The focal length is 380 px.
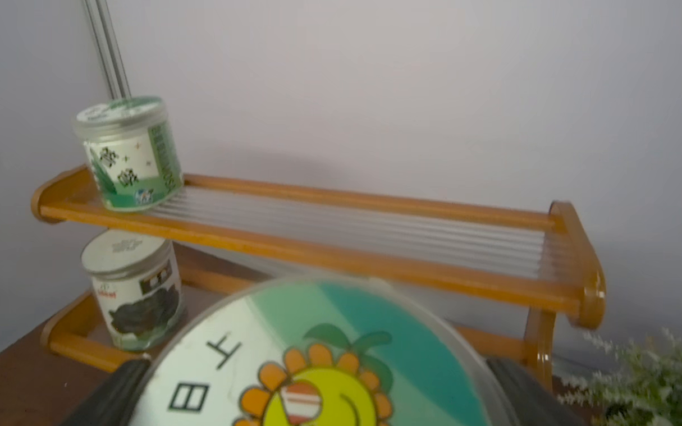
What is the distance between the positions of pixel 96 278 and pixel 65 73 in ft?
1.622

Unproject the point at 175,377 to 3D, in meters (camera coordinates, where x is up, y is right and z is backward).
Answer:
(-0.033, -0.037, -0.083)

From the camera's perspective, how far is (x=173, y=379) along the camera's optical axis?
83 millimetres

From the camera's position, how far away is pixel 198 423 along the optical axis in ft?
0.252

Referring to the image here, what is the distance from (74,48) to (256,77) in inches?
15.21

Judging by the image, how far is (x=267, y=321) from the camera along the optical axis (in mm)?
91

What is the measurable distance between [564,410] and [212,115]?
2.084 feet

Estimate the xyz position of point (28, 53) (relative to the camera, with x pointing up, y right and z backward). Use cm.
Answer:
(25.3, -53.3, -56.8)

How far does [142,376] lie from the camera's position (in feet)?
0.288

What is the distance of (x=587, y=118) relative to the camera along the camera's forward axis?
0.420 metres

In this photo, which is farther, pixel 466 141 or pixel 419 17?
pixel 466 141

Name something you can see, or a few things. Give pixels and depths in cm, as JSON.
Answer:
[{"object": "yellow-flower jar", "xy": [307, 411], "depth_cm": 7.8}]

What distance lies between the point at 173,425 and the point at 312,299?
38 mm

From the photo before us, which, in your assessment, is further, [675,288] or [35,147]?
[35,147]

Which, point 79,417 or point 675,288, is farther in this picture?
point 675,288

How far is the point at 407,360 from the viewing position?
0.085 m

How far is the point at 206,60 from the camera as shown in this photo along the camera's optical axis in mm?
578

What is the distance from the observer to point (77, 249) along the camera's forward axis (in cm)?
72.9
